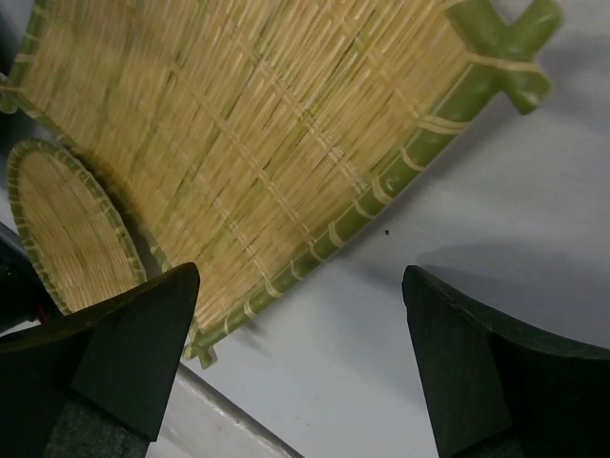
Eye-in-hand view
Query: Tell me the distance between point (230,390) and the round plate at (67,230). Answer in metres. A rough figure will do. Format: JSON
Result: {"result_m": 0.18}
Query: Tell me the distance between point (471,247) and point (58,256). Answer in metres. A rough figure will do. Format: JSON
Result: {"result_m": 0.33}
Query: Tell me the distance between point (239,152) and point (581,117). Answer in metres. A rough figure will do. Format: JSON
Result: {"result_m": 0.13}
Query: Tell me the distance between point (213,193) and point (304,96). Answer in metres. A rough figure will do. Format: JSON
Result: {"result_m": 0.07}
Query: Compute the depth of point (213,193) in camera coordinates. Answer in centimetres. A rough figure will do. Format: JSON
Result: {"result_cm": 19}
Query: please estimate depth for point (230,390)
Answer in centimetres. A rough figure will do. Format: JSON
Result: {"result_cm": 26}
